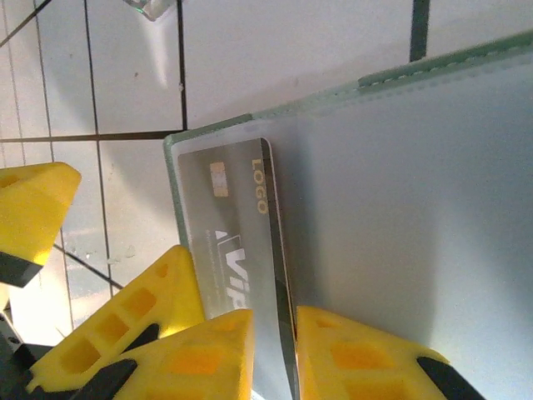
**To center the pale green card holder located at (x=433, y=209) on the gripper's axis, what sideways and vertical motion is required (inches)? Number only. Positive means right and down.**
1.6, -1.4

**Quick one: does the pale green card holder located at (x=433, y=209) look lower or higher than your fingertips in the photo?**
higher

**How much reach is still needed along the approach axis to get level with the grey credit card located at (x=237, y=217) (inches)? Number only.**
1.4

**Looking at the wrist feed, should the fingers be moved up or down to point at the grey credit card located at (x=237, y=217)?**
up

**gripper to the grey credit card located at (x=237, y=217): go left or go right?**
left

